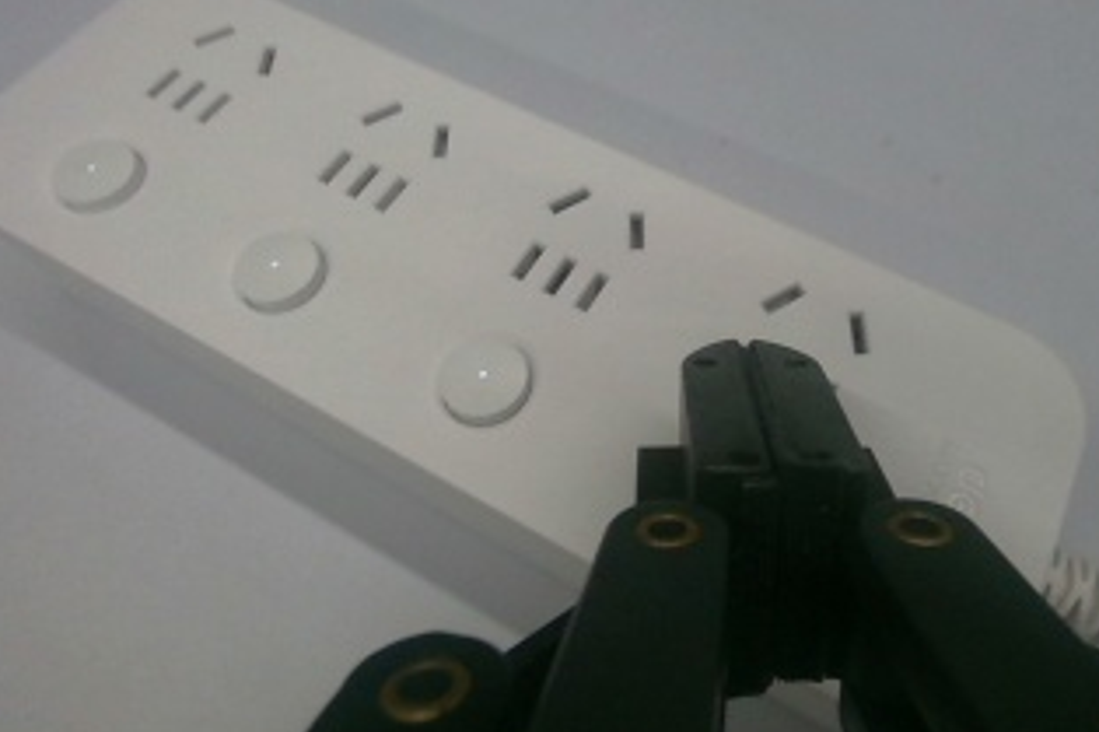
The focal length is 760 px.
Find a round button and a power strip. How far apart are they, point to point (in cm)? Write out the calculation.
Round button: at (484, 383), depth ≈ 12.1 cm
Power strip: at (453, 281), depth ≈ 13.1 cm
Offset in the image plane ≈ 1.9 cm
Depth offset = 13.1 - 12.1 = 1.0 cm
Distance = sqrt(offset in the image plane^2 + depth offset^2) = sqrt(1.9^2 + 1.0^2) = 2.1 cm
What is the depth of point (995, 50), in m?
0.200
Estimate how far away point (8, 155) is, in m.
0.142
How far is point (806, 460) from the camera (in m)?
0.078
